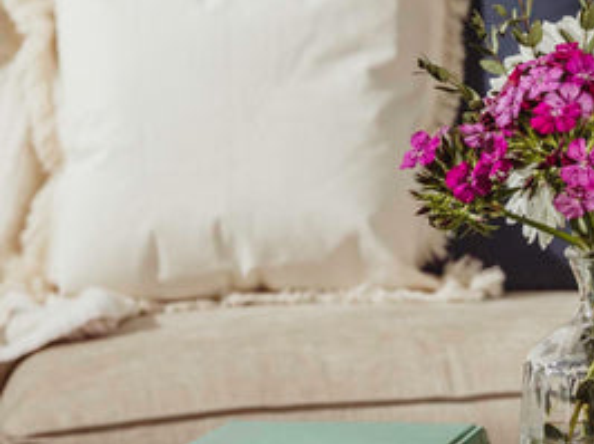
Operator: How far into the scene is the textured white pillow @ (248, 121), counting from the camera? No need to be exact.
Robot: 2.36 meters
